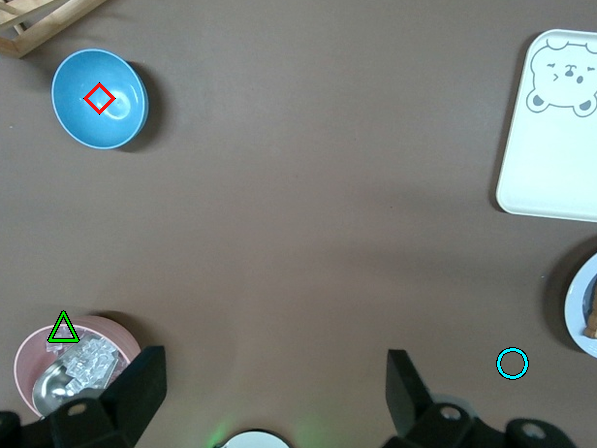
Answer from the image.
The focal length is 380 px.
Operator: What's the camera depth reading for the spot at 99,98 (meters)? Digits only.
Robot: 0.569
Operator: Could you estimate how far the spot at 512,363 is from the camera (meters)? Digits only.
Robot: 0.651
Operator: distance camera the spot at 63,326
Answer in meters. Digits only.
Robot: 0.620
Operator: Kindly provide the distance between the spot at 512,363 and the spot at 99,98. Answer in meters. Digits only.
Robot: 0.813
